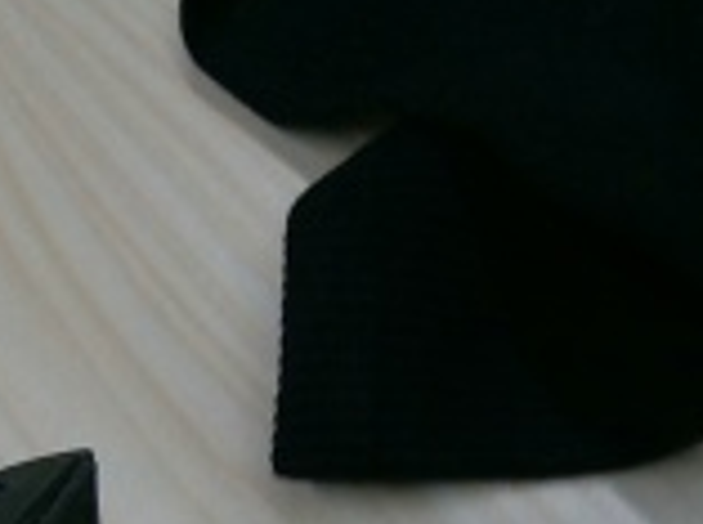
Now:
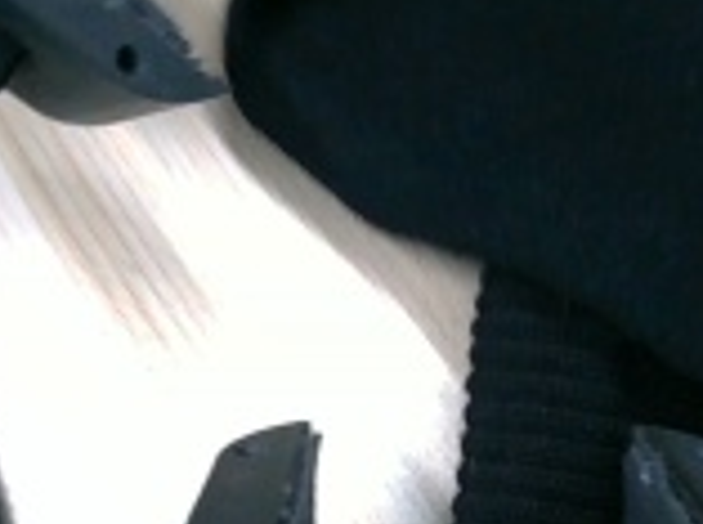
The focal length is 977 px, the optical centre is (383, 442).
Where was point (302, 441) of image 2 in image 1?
on the gripper
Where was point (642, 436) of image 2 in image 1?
on the gripper
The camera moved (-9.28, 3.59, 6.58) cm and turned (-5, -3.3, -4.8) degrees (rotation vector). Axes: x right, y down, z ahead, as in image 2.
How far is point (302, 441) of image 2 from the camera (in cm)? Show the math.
Match in image 1: it moves with the camera, so can't triangulate
Estimated depth ≈ 8.9 cm
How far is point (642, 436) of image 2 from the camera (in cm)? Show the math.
Match in image 1: it moves with the camera, so can't triangulate
Estimated depth ≈ 9.1 cm
